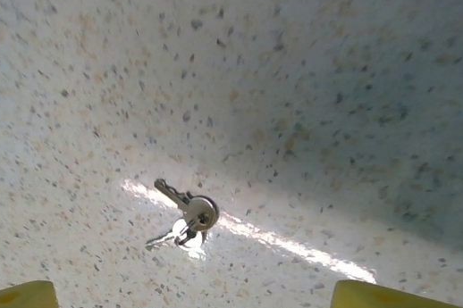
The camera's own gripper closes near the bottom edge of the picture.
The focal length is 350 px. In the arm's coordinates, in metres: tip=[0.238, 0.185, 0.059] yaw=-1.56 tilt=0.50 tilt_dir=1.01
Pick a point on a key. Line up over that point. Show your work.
Key: pixel (189, 215)
Where the gripper would land: (245, 233)
Error right in the image: about -0.023 m
Error up in the image: about 0.004 m
Image right, in the arm's axes = (cos(yaw), sin(yaw)) = (cos(-1.56), sin(-1.56)) = (0.011, -1.000)
Image up, in the arm's axes = (-sin(yaw), cos(yaw)) = (1.000, 0.011)
Move = error right * image right + error up * image up = -0.023 * (0.011, -1.000) + 0.004 * (1.000, 0.011) = (0.004, 0.023) m
Target = tip + move = (0.238, 0.185) + (0.004, 0.023) = (0.242, 0.208) m
Distance to move = sqrt(0.004^2 + 0.023^2) = 0.023 m
Lined up before moving (within 0.02 m)? 0.023 >= 0.02, so no
